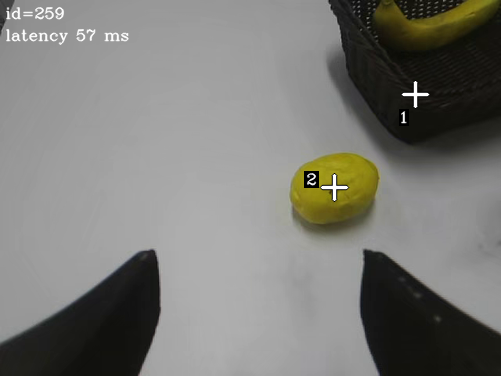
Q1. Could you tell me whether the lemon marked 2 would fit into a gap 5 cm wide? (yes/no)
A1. No.

